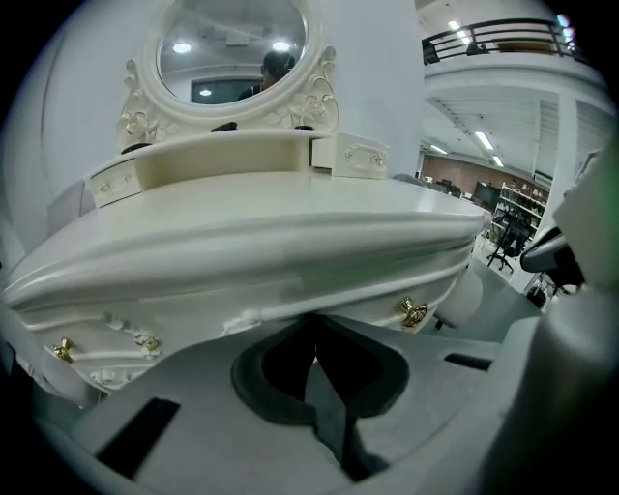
pixel (403,156) depth from viewpoint - 54 cm
viewer distance to the drawer near (291,295) - 9 cm
farther-by pixel (208,131) vs pixel (418,238) - 17 cm
the drawer near (291,295) / pixel (205,162) distance - 39 cm
sensor-to-pixel (355,224) distance - 8 cm
pixel (418,238) / pixel (355,224) distance - 6 cm
sensor-to-pixel (414,298) distance - 13 cm
